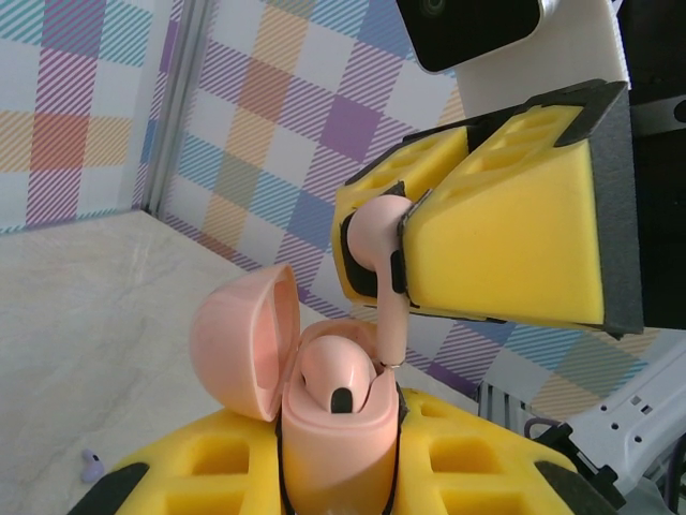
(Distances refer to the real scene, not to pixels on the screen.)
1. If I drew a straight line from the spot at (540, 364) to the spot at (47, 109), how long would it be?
That's roughly 0.857 m.
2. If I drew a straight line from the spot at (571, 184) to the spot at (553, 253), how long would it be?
That's roughly 0.013 m.
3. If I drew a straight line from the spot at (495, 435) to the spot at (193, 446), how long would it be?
That's roughly 0.048 m.
